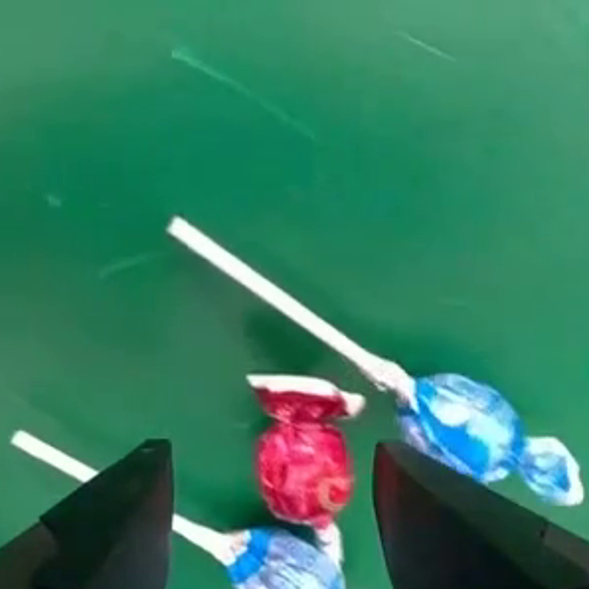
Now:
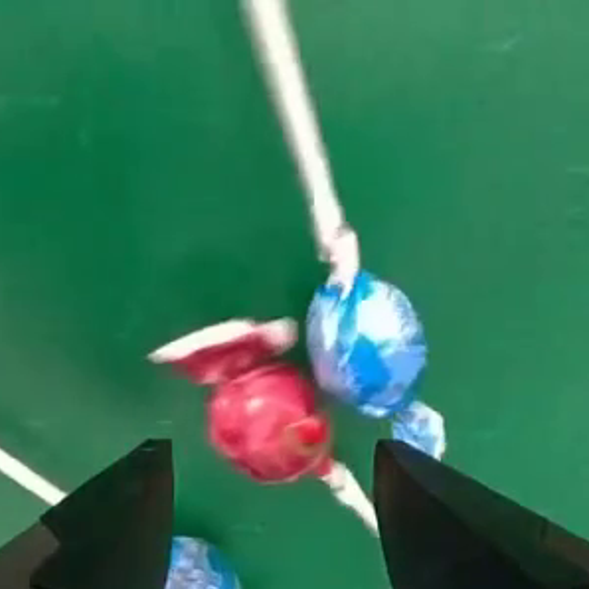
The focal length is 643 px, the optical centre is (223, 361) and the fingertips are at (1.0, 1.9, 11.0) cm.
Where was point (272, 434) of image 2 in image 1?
[308, 480]
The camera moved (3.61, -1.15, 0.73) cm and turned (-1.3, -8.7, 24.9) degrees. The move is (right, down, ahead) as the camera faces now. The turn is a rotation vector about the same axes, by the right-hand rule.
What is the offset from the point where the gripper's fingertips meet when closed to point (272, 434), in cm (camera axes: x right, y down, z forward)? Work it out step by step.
Same point in image 1: (308, 480)
Lens distortion: small
Without the rotation = (308, 480) rotated by (1.3, 8.7, -24.9) degrees = (448, 400)
Disparity in x = 448 - 272 = 176 px
Pixels from centre = 448 - 223 = 225 px
Depth = (focal length × move right - pixels from centre × move ahead) / disparity = (643 × 3.61 - 225 × 0.73) / 176 = (2321.23 - 164.25) / 176 = 2156.98 / 176 = 12.3 cm
Right of the camera = (x - centre x) × depth / focal length = (272 - 223) × 12.3 / 643 = 0.9 cm
Down from the camera = (y - centre y) × depth / focal length = (434 - 361) × 12.3 / 643 = 1.4 cm
Offset = (right, down, depth) - fingertips = (0.9, 1.4, 12.3) - (1.0, 1.9, 11.0) = (-0.1, -0.5, 1.3) cm
Between the fingers? maybe
